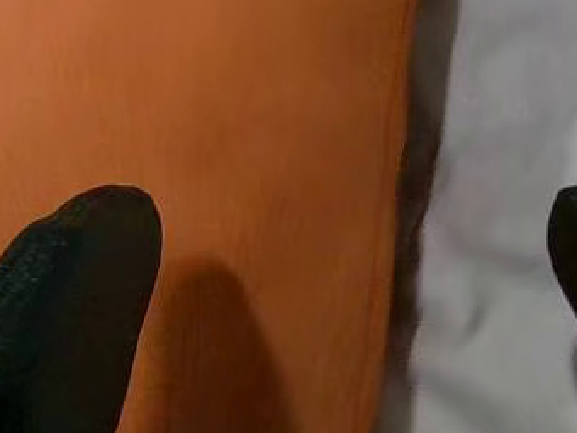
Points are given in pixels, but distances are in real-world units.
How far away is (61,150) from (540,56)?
0.155 meters

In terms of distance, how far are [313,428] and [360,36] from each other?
9.4cm

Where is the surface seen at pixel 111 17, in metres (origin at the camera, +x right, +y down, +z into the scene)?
(-0.040, -0.044, 0.153)

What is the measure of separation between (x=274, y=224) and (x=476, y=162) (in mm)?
93

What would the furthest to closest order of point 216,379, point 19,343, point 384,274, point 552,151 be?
1. point 552,151
2. point 384,274
3. point 216,379
4. point 19,343

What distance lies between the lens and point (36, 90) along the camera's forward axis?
14.4 cm

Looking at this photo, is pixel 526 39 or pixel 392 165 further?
pixel 526 39

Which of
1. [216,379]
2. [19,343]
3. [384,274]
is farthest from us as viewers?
[384,274]

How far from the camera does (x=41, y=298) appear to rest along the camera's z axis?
0.231ft

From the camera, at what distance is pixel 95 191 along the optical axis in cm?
9.8

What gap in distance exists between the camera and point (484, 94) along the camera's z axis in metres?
0.221

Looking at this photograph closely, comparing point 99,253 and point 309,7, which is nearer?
point 99,253

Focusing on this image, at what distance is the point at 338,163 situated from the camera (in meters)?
0.151

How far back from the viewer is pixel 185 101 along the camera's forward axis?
0.463 ft

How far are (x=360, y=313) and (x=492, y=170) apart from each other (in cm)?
8.0

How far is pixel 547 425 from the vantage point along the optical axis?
15.5cm

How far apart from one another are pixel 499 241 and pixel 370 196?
0.048 meters

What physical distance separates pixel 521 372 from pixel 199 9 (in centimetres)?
11.2

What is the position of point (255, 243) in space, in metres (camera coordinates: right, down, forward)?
(-0.006, 0.005, 0.132)

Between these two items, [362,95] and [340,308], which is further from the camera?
[362,95]

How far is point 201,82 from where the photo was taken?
14.4 centimetres

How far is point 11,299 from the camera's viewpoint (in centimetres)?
7.0

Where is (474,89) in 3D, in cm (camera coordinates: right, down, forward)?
(6.1, -4.2, 22.4)
